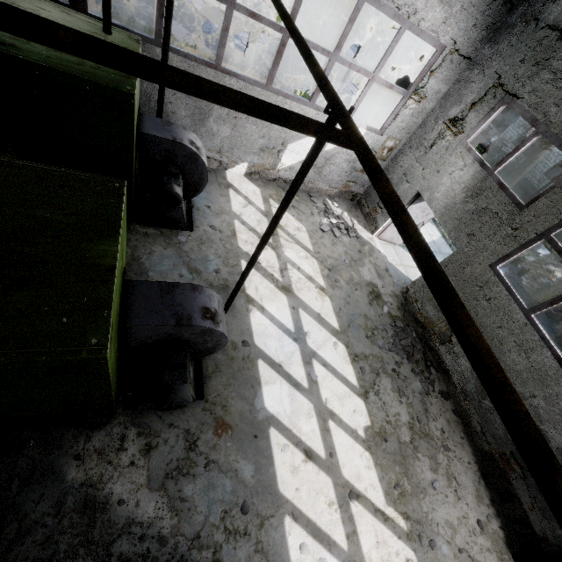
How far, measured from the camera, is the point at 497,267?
22.6 feet

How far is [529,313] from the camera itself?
6.25 meters

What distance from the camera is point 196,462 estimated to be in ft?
14.8

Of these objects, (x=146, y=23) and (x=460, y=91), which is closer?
(x=460, y=91)

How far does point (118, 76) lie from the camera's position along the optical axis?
418cm

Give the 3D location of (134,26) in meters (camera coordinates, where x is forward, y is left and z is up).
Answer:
(11.66, 6.07, 10.55)

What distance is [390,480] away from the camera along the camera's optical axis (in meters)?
5.66

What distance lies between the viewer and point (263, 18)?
6.04 m

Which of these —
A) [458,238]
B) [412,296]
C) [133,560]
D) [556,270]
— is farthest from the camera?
[556,270]

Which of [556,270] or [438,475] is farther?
[556,270]

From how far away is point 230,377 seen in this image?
546 centimetres

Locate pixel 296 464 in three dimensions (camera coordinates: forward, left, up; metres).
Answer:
(5.09, -0.28, -3.33)

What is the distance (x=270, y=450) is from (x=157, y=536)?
1960 mm

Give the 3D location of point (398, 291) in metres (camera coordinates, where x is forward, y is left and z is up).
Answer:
(9.27, -3.87, -0.33)

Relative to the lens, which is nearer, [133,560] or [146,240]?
[133,560]

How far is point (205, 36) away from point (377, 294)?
52.5 feet

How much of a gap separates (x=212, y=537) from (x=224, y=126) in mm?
8818

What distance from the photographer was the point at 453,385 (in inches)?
299

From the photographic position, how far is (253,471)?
187 inches

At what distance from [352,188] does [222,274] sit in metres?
6.67

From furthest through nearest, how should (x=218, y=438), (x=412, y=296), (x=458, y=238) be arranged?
(x=412, y=296), (x=458, y=238), (x=218, y=438)

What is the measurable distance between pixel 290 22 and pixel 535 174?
105ft

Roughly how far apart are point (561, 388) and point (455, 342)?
7.25 feet
